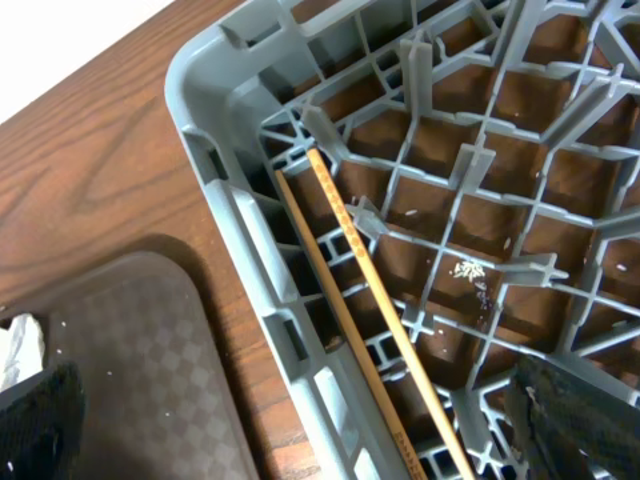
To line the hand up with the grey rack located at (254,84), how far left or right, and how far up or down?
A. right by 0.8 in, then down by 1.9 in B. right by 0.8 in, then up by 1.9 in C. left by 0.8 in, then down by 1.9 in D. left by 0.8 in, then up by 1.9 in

D

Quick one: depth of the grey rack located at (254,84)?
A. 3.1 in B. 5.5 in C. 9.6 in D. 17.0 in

C

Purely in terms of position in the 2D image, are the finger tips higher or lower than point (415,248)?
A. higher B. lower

B

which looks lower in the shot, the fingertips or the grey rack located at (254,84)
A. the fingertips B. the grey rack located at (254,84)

A

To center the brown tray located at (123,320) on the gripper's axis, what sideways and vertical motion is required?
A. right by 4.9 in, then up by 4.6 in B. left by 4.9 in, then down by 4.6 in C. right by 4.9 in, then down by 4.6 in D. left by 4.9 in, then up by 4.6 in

B

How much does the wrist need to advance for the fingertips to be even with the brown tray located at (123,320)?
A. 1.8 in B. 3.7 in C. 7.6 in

C

